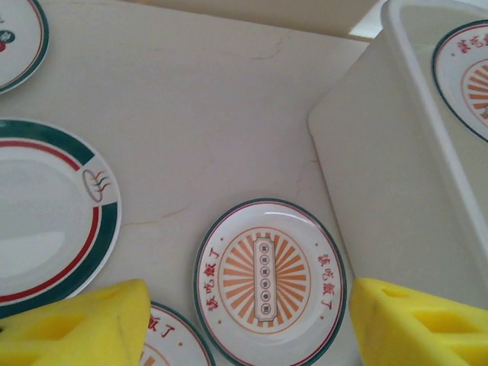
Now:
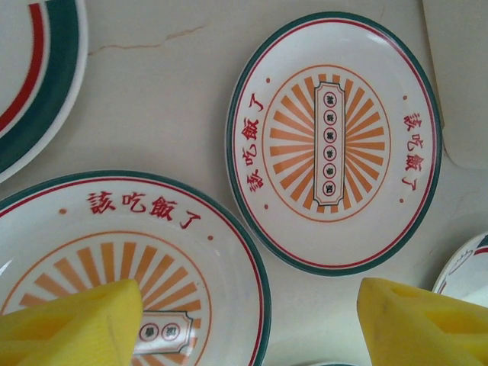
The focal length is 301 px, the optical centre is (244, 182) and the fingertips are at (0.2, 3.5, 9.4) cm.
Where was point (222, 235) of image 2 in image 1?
[188, 343]
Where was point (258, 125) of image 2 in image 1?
[215, 267]
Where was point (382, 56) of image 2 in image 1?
[298, 220]
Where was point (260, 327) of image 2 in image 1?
out of view
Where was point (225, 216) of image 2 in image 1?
[191, 328]
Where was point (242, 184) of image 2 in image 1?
[203, 306]
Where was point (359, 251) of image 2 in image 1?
[292, 356]
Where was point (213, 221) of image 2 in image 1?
[182, 332]
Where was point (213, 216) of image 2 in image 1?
[183, 328]
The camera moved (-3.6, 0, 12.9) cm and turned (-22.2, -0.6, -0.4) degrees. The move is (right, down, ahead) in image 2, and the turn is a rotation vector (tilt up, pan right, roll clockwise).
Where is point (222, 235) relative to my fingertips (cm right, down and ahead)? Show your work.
Same point in image 1: (188, 343)
Lens distortion: small
With the camera's turn undone = (188, 343) rotated by (22.2, 0.6, 0.4) degrees = (197, 213)
Shift in x = 197 - 222 = -25 px
Pixels from centre = 197 - 244 = -47 px
Depth = (focal length * move right - pixels from centre * move ahead) / shift = (301 * (-3.6) - (-47) * 12.9) / (-25) = (-1083.6 - (-606.3)) / (-25) = -477.3 / (-25) = 19.1 cm
Right of the camera = (x - centre x) * depth / focal length = (222 - 244) * 19.1 / 301 = -1.4 cm
Down from the camera = (y - centre y) * depth / focal length = (235 - 182) * 19.1 / 301 = 3.4 cm
Offset = (right, down, depth) - fingertips = (-1.4, 3.4, 19.1) - (0.2, 3.5, 9.4) = (-1.6, -0.1, 9.7) cm
Between the fingers? no
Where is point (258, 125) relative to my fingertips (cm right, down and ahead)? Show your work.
Same point in image 1: (215, 267)
Lens distortion: small
With the camera's turn undone = (215, 267) rotated by (22.2, 0.6, 0.4) degrees = (219, 148)
Shift in x = 219 - 258 = -39 px
Pixels from centre = 219 - 244 = -25 px
Depth = (focal length * move right - pixels from centre * move ahead) / shift = (301 * (-3.6) - (-25) * 12.9) / (-39) = (-1083.6 - (-322.5)) / (-39) = -761.1 / (-39) = 19.5 cm
Right of the camera = (x - centre x) * depth / focal length = (258 - 244) * 19.5 / 301 = 0.9 cm
Down from the camera = (y - centre y) * depth / focal length = (125 - 182) * 19.5 / 301 = -3.7 cm
Offset = (right, down, depth) - fingertips = (0.9, -3.7, 19.5) - (0.2, 3.5, 9.4) = (0.7, -7.2, 10.1) cm
Between the fingers? no
